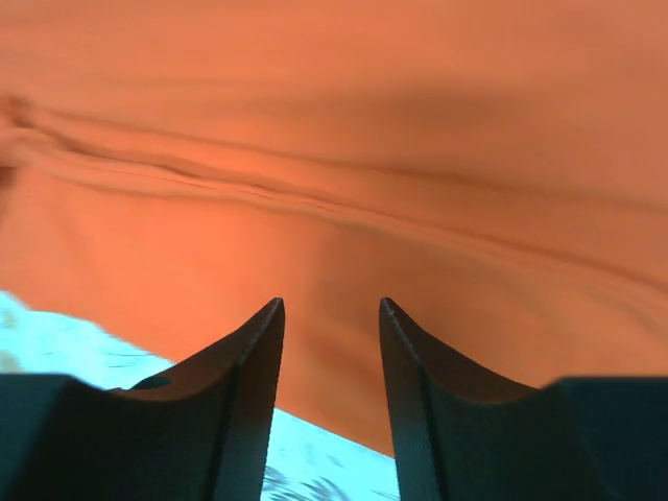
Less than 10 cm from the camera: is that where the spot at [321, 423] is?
No

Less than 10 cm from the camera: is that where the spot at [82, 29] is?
No

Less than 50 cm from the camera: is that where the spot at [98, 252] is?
Yes

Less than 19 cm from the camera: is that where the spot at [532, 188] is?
Yes

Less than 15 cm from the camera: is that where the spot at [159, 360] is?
No

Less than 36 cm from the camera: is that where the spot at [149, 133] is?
Yes

